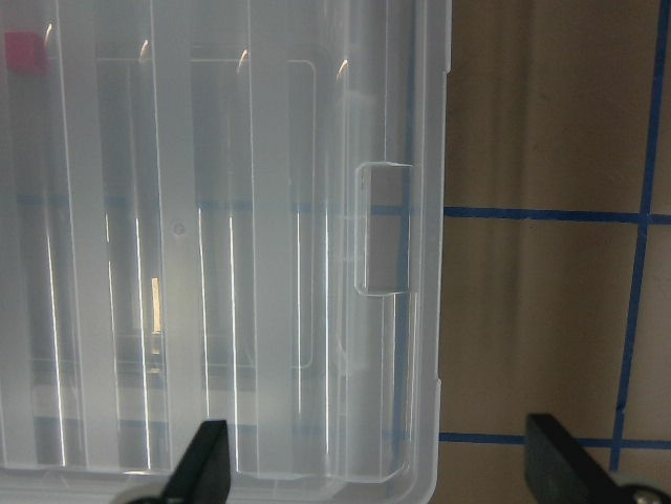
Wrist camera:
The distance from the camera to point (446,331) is 50.6 cm.
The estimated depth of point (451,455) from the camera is 52.4 cm.
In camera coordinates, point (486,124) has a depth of 47.7 cm.
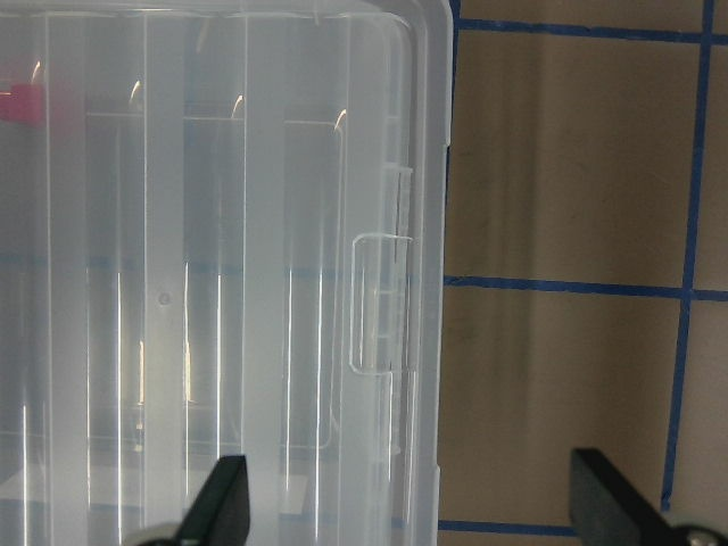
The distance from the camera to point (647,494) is 51.2 cm.
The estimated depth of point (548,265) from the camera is 50.0 cm.
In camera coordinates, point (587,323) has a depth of 50.3 cm.
